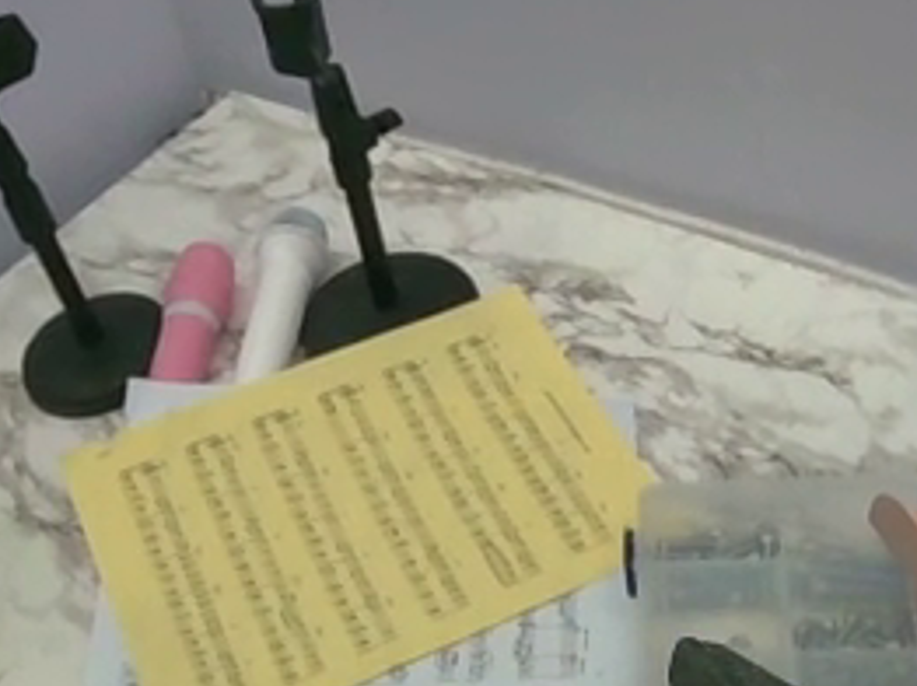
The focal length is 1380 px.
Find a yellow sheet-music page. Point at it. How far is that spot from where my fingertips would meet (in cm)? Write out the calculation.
Where the fingertips would meet: pixel (261, 673), depth ≈ 14.9 cm
Yellow sheet-music page: pixel (299, 533), depth ≈ 76.9 cm
Ahead = object depth - fingertip depth = 76.9 - 14.9 = 62.0 cm
Right of the fingertips ≈ -0.3 cm
Down from the fingertips ≈ 0.3 cm
Distance = √(ahead² + right² + down²) = √(62.0² + (-0.3)² + 0.3²) = 62.0 cm
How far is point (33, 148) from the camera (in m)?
1.06
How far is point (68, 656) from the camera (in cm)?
76.8
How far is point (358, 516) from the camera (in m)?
0.77
